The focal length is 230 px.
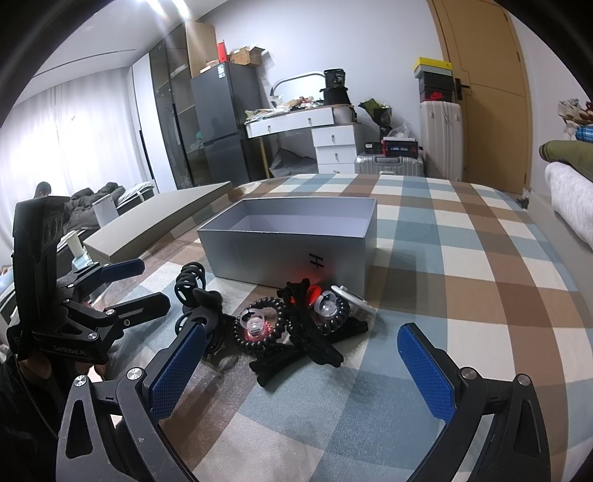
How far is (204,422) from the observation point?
0.385 ft

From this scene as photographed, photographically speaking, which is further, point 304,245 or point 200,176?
point 200,176

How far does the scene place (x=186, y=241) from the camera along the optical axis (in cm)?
38.0

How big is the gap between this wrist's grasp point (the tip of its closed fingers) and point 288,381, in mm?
54

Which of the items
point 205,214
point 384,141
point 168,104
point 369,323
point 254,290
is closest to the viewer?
point 369,323

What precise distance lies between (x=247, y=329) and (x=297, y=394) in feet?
0.222

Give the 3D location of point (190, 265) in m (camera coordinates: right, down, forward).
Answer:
(-0.117, 0.008, 0.217)

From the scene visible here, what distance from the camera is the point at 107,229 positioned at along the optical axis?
47.9cm

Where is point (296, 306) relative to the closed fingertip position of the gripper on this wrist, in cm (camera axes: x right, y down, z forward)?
(-0.6, -0.1, 3.6)

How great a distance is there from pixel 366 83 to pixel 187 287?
2175 millimetres

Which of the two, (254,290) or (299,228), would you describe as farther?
(299,228)

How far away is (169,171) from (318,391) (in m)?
3.211

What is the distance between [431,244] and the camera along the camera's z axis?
26.0 centimetres

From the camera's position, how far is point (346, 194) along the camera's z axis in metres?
0.460

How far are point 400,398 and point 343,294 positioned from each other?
87 millimetres

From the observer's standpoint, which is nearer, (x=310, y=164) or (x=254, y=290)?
(x=254, y=290)

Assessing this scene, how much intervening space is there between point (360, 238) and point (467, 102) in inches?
87.51

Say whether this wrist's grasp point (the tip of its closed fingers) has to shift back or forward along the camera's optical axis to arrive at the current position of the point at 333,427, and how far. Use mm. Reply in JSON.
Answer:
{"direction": "back", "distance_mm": 19}

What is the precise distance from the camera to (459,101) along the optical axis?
50.61 inches

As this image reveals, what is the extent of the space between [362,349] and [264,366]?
7.3 cm

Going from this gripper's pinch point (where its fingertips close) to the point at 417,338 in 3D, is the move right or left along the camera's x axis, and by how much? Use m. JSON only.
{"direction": "right", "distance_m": 0.050}

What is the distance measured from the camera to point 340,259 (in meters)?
0.186

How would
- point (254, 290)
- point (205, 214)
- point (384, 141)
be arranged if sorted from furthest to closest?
point (384, 141) > point (205, 214) > point (254, 290)

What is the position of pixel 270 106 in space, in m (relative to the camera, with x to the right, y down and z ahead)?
(-0.341, -1.593, 2.005)

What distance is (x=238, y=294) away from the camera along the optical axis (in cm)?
23.4

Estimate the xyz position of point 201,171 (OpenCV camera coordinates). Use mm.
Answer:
(-1203, -1022, 2378)

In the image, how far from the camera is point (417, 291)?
199 mm
